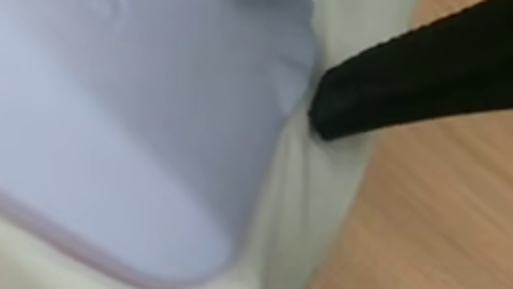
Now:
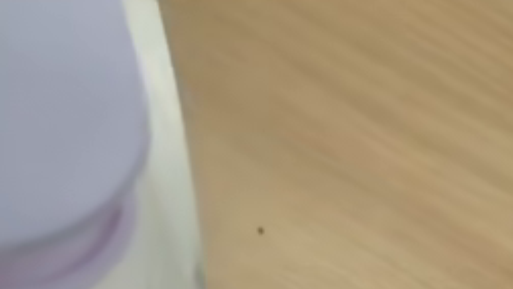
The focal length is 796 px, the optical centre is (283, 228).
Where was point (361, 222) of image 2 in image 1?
[461, 283]
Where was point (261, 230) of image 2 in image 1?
[380, 275]
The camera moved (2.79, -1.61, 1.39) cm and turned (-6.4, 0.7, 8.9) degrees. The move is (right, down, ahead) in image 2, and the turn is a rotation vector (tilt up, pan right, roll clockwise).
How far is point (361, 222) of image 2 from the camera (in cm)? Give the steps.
Same point in image 1: (461, 283)
Lens distortion: small
With the camera's turn undone = (461, 283) rotated by (6.4, -0.7, -8.9) degrees = (450, 167)
Shift in x = 450 - 361 = 89 px
Pixels from centre = 450 - 283 = 167 px
Depth = (focal length * move right - pixels from centre * move ahead) / shift = (796 * 2.79 - 167 * 1.39) / 89 = (2220.84 - 232.13) / 89 = 1988.71 / 89 = 22.3 cm
